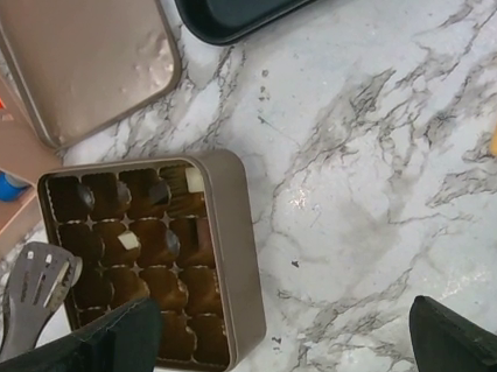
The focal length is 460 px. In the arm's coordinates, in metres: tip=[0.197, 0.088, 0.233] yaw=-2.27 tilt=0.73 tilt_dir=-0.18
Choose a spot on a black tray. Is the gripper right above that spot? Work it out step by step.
Black tray: at (223, 2)
Where the gripper would land: (414, 209)
Error right in the picture ≈ -0.150 m
Error up in the picture ≈ 0.157 m
Picture right, in the arm's axes = (cos(yaw), sin(yaw)) = (cos(-2.27), sin(-2.27)) = (-0.644, -0.765)
Picture up, in the arm's axes = (-sin(yaw), cos(yaw)) = (0.765, -0.644)
Move = error right × picture right + error up × picture up = -0.150 × (-0.644, -0.765) + 0.157 × (0.765, -0.644) = (0.217, 0.014) m
Goal = tip + move = (0.197, 0.088) + (0.217, 0.014) = (0.414, 0.102) m
Distance to move = √(0.217² + 0.014²) = 0.217 m
Lined up (within 0.02 m)? 0.217 ≥ 0.02, so no
